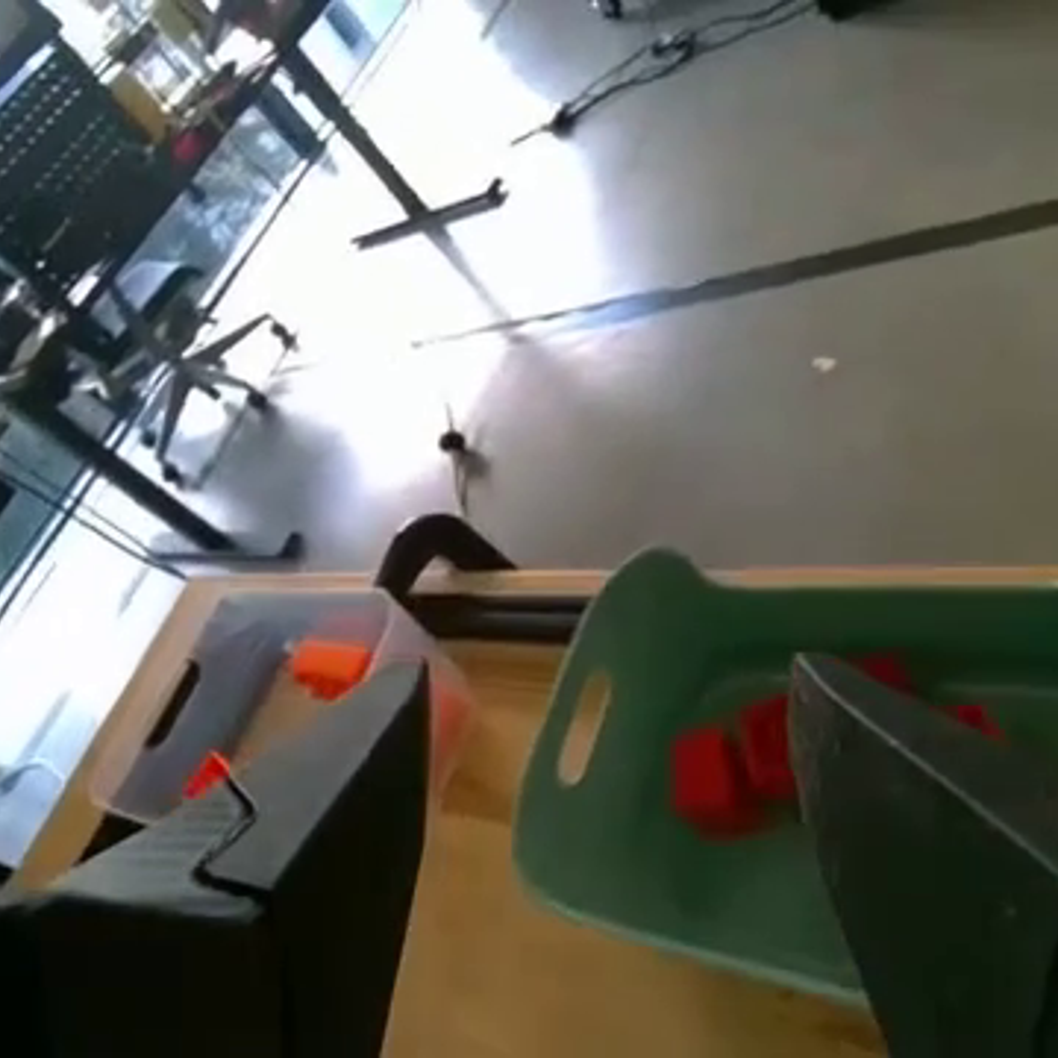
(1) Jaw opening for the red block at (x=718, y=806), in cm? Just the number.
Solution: 2.8
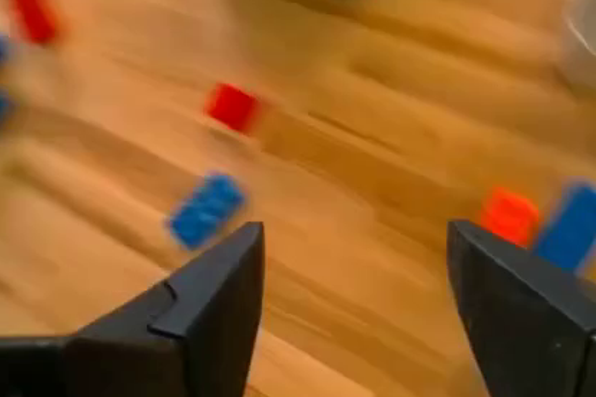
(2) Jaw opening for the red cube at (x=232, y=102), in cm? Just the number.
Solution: 3.9
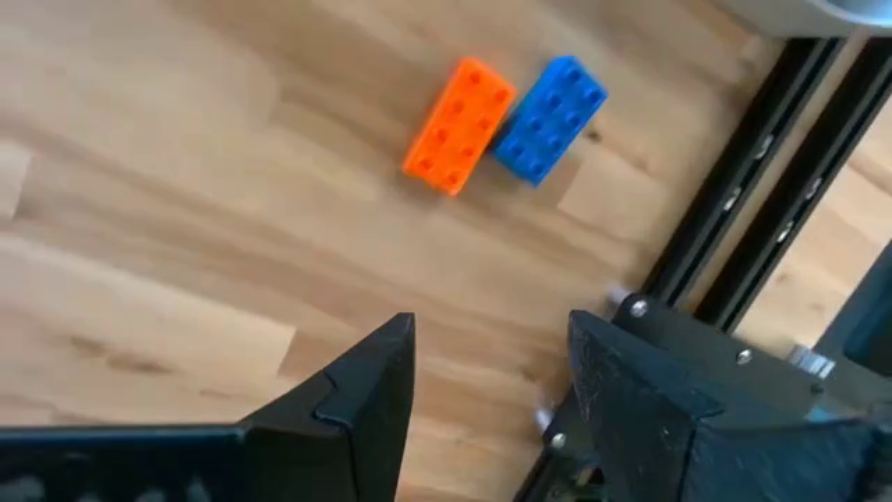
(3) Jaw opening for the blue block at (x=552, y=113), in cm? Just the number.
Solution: 3.5
